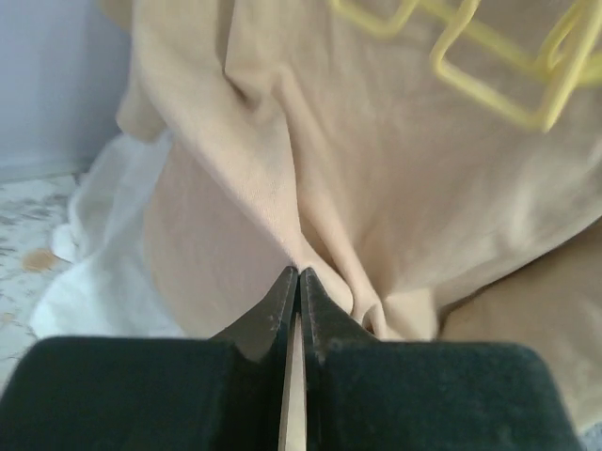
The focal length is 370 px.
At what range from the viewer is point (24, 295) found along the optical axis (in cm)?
34.9

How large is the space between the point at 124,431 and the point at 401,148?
0.620 feet

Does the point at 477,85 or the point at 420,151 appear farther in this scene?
the point at 420,151

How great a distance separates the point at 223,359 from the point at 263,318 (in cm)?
5.8

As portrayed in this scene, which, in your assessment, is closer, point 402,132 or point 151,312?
point 402,132

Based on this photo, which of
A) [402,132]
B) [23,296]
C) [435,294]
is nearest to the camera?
[402,132]

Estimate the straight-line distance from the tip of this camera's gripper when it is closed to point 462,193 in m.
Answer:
0.103

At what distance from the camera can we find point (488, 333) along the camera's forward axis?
250 millimetres

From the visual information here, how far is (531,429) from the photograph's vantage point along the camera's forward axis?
30mm

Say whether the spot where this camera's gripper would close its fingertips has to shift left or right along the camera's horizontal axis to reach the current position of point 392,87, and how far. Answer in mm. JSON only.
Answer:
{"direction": "right", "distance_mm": 49}

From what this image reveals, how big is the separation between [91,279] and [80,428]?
1.250 ft

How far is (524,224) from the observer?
187mm

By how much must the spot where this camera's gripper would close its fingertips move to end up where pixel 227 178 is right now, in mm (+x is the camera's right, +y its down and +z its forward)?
(-30, -42, 13)

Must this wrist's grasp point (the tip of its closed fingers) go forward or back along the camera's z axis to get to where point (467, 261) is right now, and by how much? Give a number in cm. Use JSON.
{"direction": "forward", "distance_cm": 5.5}

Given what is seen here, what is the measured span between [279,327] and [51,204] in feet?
1.435

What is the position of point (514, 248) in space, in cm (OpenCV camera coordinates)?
(11.3, 0.9, 19.5)

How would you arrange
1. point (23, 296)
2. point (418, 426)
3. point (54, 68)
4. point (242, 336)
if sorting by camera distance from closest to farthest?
point (418, 426) < point (242, 336) < point (23, 296) < point (54, 68)

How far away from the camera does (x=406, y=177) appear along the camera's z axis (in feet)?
0.659

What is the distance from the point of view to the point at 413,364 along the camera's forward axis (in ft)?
0.110

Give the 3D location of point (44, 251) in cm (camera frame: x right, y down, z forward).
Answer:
(-27.3, 2.2, 38.1)

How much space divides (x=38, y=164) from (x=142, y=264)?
0.203 meters

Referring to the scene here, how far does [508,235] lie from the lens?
190mm

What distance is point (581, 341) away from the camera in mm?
207

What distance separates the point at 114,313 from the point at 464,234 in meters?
0.322

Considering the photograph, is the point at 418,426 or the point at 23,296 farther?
the point at 23,296

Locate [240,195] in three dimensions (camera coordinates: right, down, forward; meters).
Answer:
(-0.027, -0.015, 0.159)

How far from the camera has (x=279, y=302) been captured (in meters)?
0.105
